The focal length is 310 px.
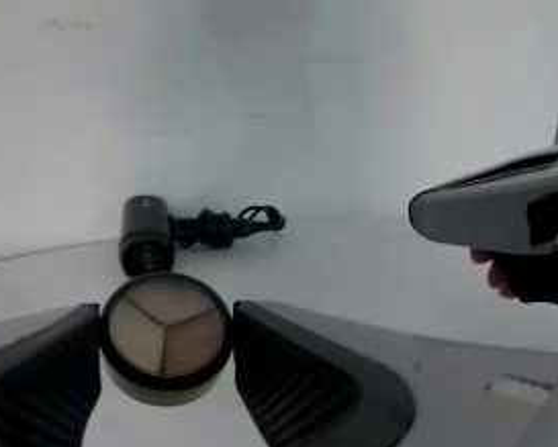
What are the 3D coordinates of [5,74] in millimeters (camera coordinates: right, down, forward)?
(-317, -173, 236)

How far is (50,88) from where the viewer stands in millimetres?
277

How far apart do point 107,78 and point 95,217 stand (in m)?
0.20

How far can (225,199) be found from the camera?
49.0 centimetres

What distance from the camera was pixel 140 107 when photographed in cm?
35.2

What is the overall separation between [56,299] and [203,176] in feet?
0.88

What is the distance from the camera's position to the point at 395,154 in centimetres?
67.0

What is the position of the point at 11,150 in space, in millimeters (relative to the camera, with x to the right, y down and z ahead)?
(-334, -84, 281)

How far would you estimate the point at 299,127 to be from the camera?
50.5 centimetres

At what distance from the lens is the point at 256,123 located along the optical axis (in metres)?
0.46

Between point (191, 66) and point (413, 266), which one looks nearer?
point (191, 66)

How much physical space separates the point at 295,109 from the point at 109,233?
1.159ft

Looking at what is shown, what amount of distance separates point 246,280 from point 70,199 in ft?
0.87

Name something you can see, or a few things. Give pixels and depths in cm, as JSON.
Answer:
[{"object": "round dark-rimmed compact", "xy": [164, 335], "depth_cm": 9.7}]

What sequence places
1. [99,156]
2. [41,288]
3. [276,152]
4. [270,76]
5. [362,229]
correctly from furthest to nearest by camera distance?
[362,229], [276,152], [270,76], [99,156], [41,288]

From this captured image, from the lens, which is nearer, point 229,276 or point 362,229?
point 229,276

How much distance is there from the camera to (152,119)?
0.37 m

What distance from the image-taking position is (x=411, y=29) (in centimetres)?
55.6
